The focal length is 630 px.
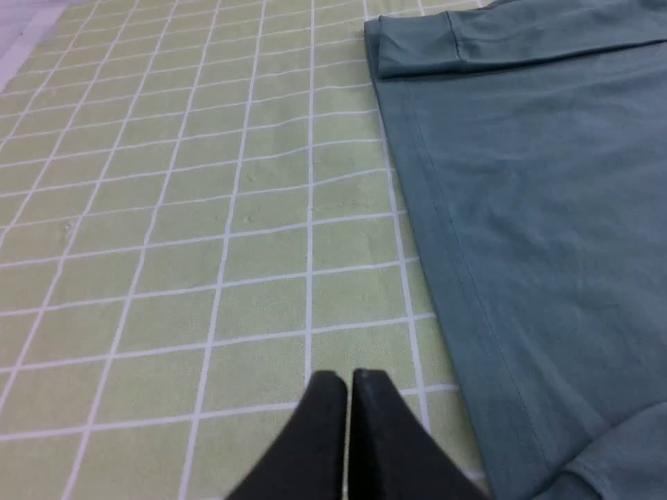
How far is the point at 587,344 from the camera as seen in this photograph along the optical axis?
25.6 centimetres

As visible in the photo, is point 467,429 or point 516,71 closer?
point 467,429

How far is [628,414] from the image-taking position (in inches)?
9.11

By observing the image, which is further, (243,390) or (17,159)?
(17,159)

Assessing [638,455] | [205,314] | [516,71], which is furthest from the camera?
[516,71]

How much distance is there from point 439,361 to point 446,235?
80 millimetres

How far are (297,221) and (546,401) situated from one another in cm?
16.5

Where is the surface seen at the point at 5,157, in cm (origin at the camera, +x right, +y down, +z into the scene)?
(-23.7, -6.7, 45.7)

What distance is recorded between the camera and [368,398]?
0.330ft

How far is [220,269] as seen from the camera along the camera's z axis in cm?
32.8

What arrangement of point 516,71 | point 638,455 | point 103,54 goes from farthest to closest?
point 103,54, point 516,71, point 638,455

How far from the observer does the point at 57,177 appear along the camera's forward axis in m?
0.42

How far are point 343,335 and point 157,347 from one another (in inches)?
3.45

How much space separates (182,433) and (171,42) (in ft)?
1.38

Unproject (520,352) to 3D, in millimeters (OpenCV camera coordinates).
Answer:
(77, 42, 258)

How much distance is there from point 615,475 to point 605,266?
0.11m

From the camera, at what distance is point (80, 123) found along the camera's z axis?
0.48 m

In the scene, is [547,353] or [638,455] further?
[547,353]

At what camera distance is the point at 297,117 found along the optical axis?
1.423 ft

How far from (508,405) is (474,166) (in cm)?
16.0

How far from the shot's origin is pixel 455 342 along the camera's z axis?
266 millimetres

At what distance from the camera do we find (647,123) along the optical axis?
14.33 inches

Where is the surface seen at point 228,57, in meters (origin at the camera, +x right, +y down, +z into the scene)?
(-0.088, -0.161, 0.526)
